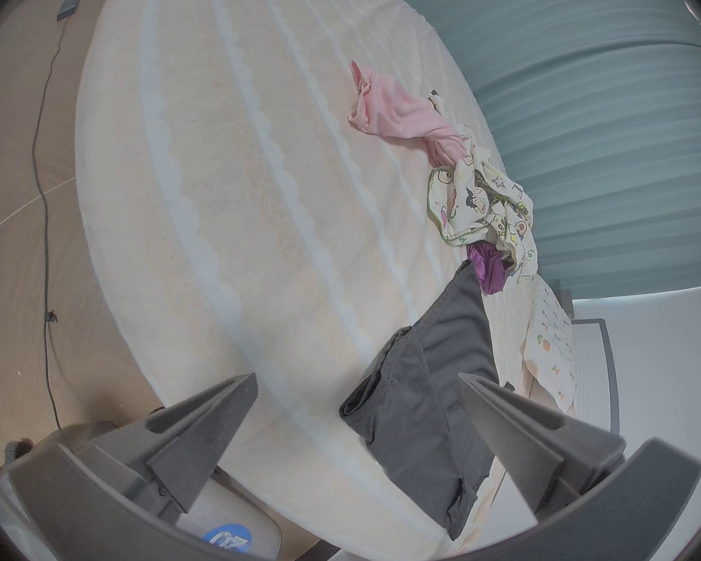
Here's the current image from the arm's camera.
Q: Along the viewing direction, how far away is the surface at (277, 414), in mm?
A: In camera coordinates, the surface at (277, 414) has a depth of 132 millimetres.
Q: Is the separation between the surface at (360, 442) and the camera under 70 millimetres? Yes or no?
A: no
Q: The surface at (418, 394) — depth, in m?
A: In camera coordinates, the surface at (418, 394) has a depth of 0.219 metres.
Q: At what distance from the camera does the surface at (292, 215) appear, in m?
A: In this image, the depth of the surface at (292, 215) is roughly 0.153 metres.
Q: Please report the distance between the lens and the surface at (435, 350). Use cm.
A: Looking through the camera, the surface at (435, 350) is about 25.3 centimetres away.
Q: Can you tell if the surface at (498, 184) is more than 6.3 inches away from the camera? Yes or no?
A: yes
